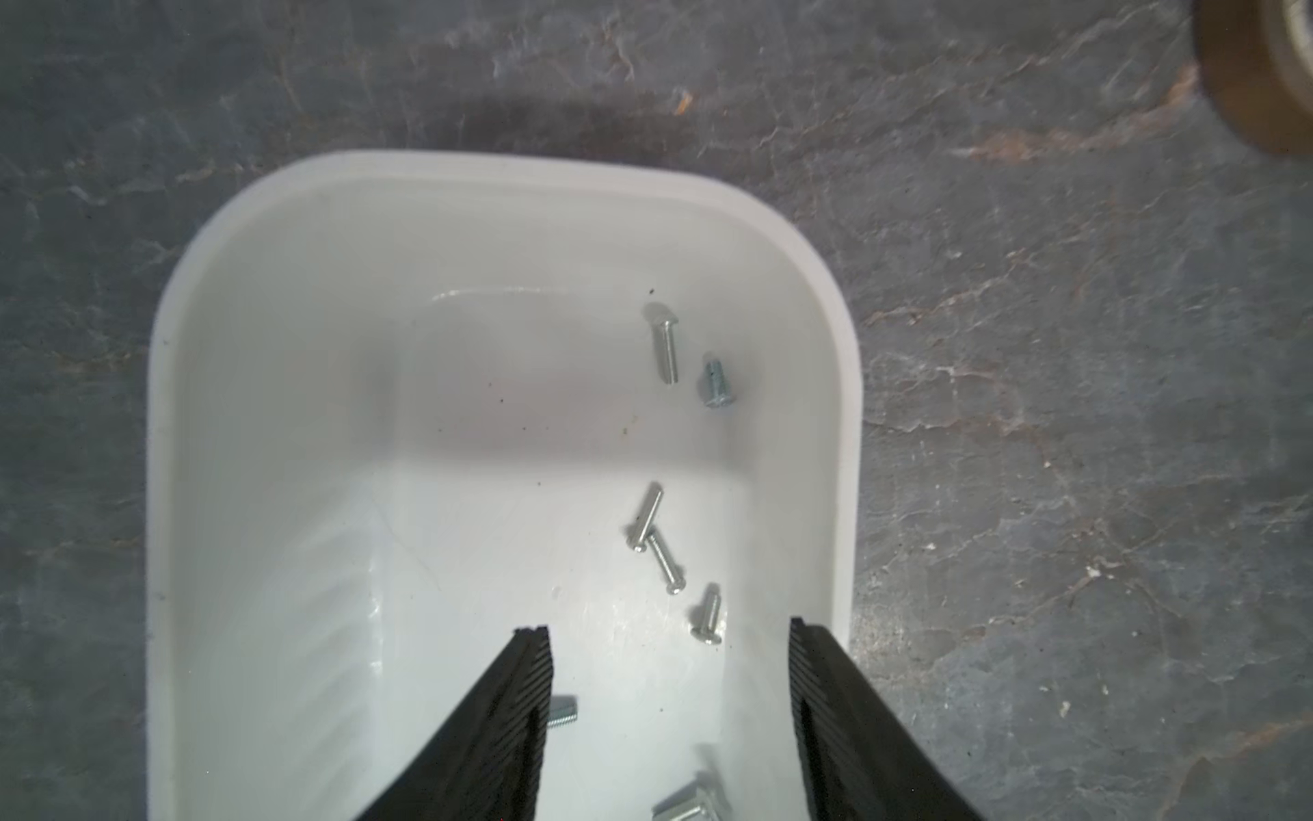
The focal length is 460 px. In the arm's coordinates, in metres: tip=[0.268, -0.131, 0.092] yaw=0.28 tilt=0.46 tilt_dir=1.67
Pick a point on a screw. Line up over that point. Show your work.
Screw: pixel (654, 537)
Where the gripper would land: (644, 541)
Gap right in the image ≈ 0.003 m
Gap up in the image ≈ 0.001 m
Image right, in the arm's axes = (cos(yaw), sin(yaw)) = (cos(0.28), sin(0.28)) = (0.961, 0.276)
Image up, in the arm's axes = (-sin(yaw), cos(yaw)) = (-0.276, 0.961)
Move = gap right × image right + gap up × image up = 0.003 × (0.961, 0.276) + 0.001 × (-0.276, 0.961) = (0.003, 0.002) m
Target = tip + move = (0.268, -0.131) + (0.003, 0.002) = (0.271, -0.129) m
Length of the move = √(0.003² + 0.002²) = 0.004 m
Lined up to begin with (within 0.02 m)? 0.004 < 0.02, so yes
